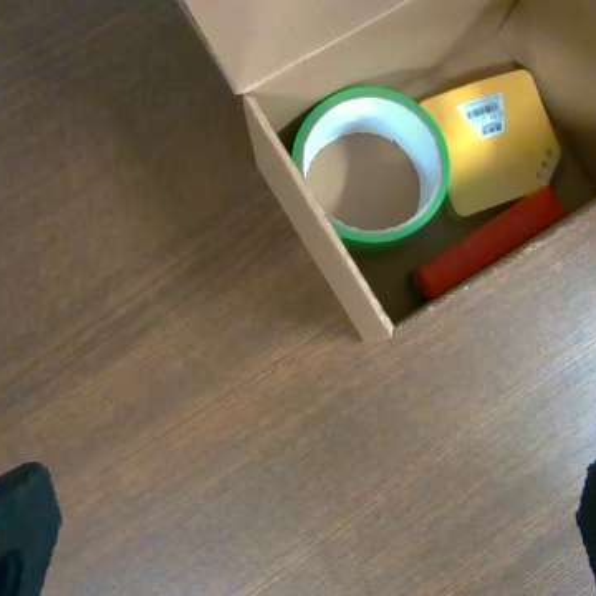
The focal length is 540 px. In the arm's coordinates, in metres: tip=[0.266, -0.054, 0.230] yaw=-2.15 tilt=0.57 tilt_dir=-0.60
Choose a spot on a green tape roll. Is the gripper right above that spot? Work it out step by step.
Green tape roll: pixel (374, 110)
Spot straight below the gripper: (317, 396)
Gap right in the picture ≈ 0.032 m
Gap up in the picture ≈ 0.170 m
Picture right, in the arm's axes = (cos(yaw), sin(yaw)) = (cos(-2.15), sin(-2.15)) = (-0.547, -0.837)
Picture up, in the arm's axes = (-sin(yaw), cos(yaw)) = (0.837, -0.547)
Move = gap right × picture right + gap up × picture up = 0.032 × (-0.547, -0.837) + 0.170 × (0.837, -0.547) = (0.125, -0.120) m
Goal = tip + move = (0.266, -0.054) + (0.125, -0.120) = (0.391, -0.174) m
Distance to move = √(0.125² + (-0.120)²) = 0.173 m
Lined up (within 0.02 m)? 0.173 ≥ 0.02, so no
